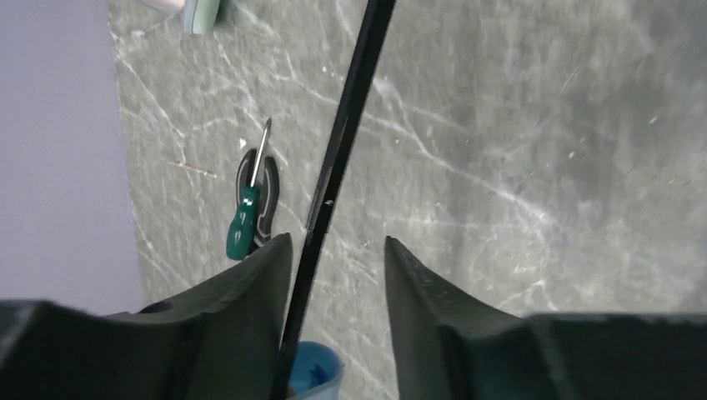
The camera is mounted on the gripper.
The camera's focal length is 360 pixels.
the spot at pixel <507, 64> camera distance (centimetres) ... 24.2
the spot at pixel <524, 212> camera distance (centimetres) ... 25.6
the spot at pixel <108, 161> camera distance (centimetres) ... 53.9
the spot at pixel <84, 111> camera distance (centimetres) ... 49.9
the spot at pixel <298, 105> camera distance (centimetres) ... 34.7
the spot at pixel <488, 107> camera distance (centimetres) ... 25.4
